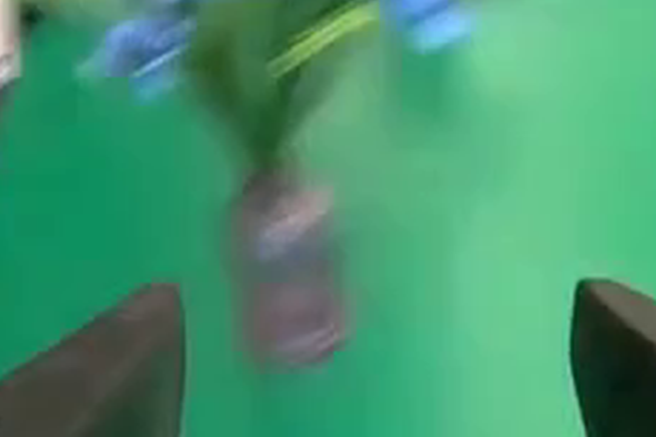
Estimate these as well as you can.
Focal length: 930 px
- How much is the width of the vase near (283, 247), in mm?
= 55
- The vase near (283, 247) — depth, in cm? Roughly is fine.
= 47
